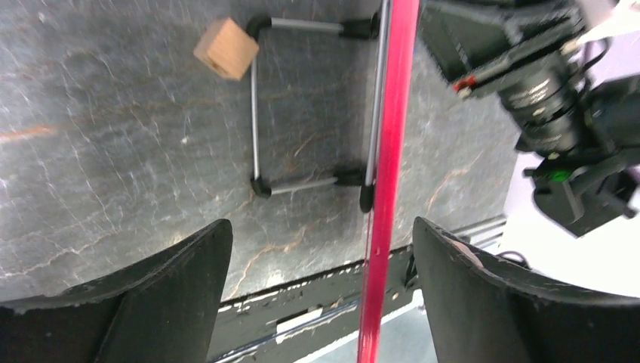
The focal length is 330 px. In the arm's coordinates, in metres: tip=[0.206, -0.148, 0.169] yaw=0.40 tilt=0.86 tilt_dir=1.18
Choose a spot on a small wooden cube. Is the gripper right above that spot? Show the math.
Small wooden cube: pixel (226, 48)
Where the gripper would land: (197, 159)
Error right in the image ≈ 0.019 m
Error up in the image ≈ 0.082 m
Image right, in the arm's axes = (cos(yaw), sin(yaw)) = (cos(0.40), sin(0.40)) = (0.921, 0.389)
Image up, in the arm's axes = (-sin(yaw), cos(yaw)) = (-0.389, 0.921)
Move = error right × image right + error up × image up = 0.019 × (0.921, 0.389) + 0.082 × (-0.389, 0.921) = (-0.014, 0.083) m
New position = tip + move = (0.206, -0.148) + (-0.014, 0.083) = (0.192, -0.065) m
Length of the move = √((-0.014)² + 0.083²) = 0.084 m
Lined up (within 0.02 m)? 0.084 ≥ 0.02, so no
